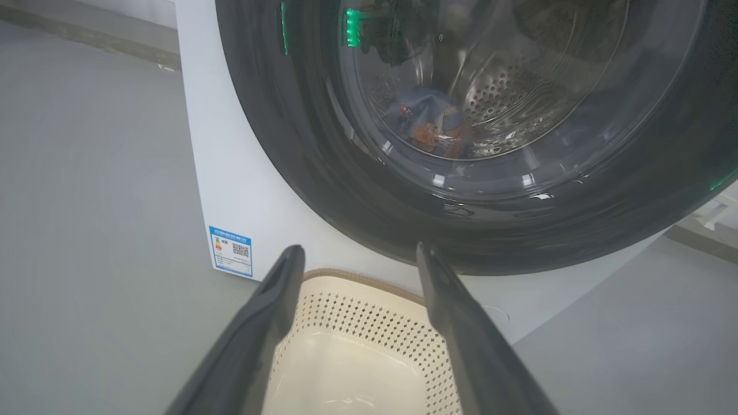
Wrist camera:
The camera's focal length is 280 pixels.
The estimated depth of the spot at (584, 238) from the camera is 29.3 centimetres.
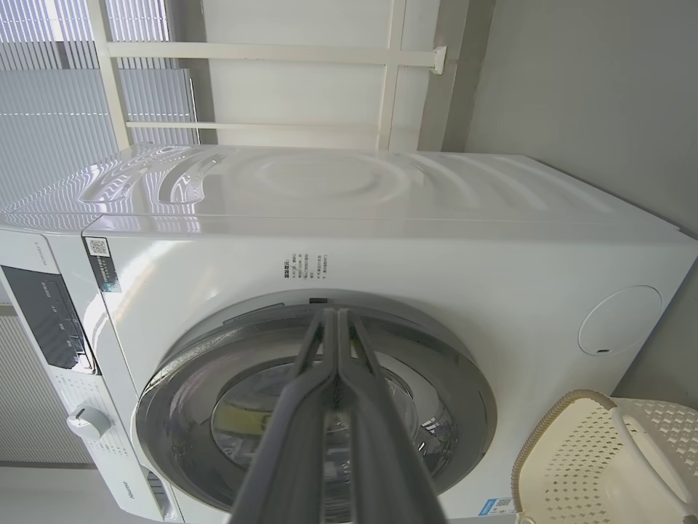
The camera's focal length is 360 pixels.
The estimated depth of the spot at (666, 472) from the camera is 32.5 centimetres.
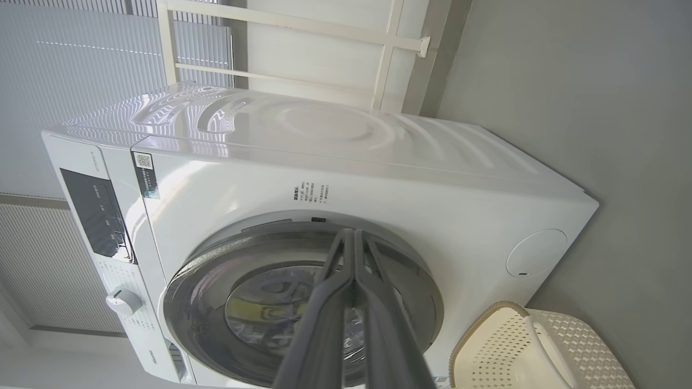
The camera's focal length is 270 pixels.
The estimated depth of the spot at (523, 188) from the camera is 39.6 centimetres.
